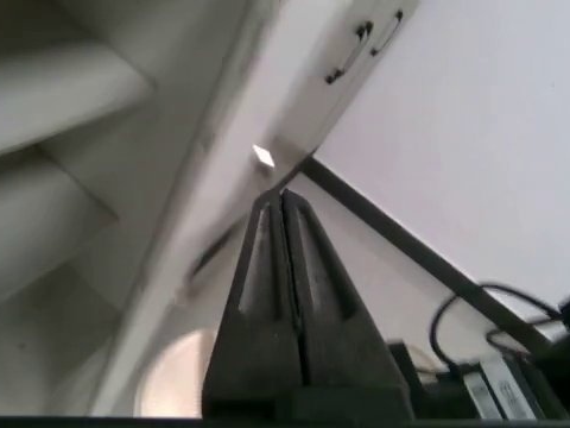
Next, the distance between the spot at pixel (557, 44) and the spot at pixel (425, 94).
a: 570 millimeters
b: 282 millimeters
b: 282 millimeters
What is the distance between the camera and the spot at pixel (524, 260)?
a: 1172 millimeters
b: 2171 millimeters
a: 1172 millimeters
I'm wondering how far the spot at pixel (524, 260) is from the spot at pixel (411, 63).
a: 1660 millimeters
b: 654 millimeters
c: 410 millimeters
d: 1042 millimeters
b: 654 millimeters
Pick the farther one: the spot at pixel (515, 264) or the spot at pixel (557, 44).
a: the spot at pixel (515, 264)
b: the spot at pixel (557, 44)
a: the spot at pixel (515, 264)
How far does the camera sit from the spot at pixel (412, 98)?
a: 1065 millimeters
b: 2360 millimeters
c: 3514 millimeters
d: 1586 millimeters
a: 1065 millimeters
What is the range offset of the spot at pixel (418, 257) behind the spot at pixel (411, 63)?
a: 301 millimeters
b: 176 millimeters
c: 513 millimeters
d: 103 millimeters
b: 176 millimeters
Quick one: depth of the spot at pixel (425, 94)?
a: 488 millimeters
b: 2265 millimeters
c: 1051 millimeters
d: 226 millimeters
c: 1051 millimeters
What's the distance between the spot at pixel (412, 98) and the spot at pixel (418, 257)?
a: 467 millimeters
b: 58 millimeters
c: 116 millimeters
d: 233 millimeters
a: 467 millimeters
